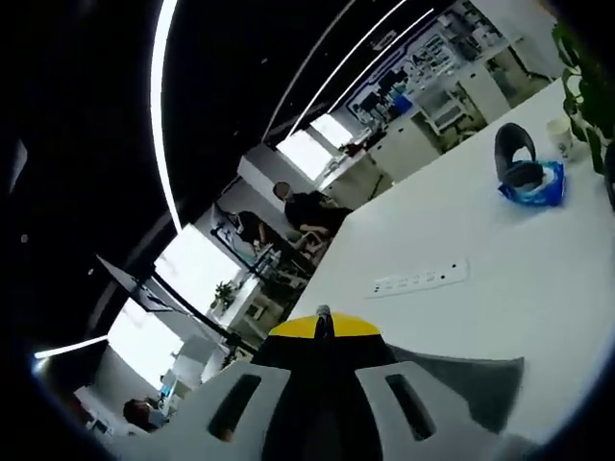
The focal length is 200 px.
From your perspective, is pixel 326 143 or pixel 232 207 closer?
pixel 232 207

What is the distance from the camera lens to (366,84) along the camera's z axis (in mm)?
4896

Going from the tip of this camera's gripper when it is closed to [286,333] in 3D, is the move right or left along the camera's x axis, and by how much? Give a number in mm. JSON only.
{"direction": "left", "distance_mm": 26}

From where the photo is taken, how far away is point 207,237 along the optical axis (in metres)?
4.28

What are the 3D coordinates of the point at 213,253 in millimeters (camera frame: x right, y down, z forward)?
(-2446, 687, 4229)

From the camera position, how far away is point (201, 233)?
4.22 meters

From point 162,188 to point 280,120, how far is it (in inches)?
133.04

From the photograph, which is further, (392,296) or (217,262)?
(217,262)

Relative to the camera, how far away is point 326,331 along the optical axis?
8.6 cm

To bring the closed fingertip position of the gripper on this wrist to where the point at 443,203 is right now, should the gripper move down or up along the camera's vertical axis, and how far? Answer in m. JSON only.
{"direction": "up", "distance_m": 0.116}

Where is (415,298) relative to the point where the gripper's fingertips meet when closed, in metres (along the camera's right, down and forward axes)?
(0.195, 0.105, 0.253)

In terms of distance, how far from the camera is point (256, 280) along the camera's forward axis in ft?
7.61

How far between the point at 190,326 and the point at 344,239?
14.312 feet

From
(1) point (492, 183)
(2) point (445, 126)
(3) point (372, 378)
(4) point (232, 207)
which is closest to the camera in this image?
(3) point (372, 378)

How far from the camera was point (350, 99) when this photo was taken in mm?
5490

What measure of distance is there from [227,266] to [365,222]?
4.20 metres

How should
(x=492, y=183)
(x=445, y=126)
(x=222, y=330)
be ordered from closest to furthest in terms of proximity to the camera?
(x=492, y=183) → (x=222, y=330) → (x=445, y=126)

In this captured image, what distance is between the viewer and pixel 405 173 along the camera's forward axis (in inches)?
97.94

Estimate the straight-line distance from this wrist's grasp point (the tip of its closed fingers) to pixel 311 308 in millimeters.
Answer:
660

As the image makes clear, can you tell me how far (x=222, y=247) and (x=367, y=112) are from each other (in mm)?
5274

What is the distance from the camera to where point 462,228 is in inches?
15.52

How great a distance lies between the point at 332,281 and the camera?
0.76m

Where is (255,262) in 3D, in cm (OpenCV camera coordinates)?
(-63.5, 38.8, 191.8)

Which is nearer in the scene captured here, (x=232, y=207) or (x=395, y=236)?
(x=395, y=236)

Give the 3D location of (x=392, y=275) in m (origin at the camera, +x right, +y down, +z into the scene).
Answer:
(0.195, 0.138, 0.506)

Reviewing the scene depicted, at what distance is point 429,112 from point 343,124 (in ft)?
14.41

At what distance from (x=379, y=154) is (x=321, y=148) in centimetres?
364.4
